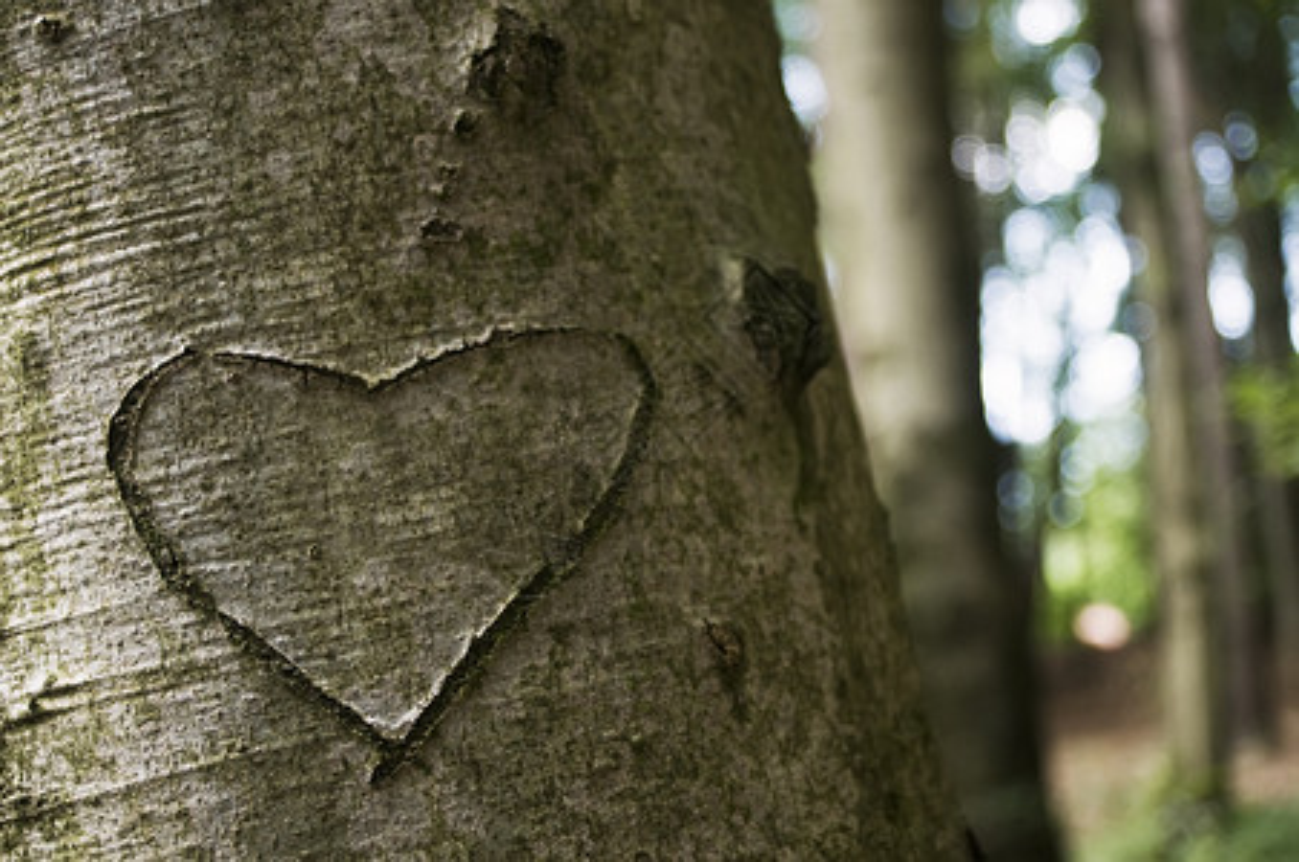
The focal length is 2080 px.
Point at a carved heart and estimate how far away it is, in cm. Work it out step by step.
Location: (380, 504)
Endpoints: (145, 538), (633, 464)
Size in the image = √((633 - 145)² + (538 - 464)²) = 494 px
Physical size ≈ 17.0 cm
Depth = focal length · physical size / size in the image = 2080 · 17.0 / 494 = 71.6 cm
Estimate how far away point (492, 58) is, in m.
0.747
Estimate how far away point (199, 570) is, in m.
0.712
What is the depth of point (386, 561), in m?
0.709
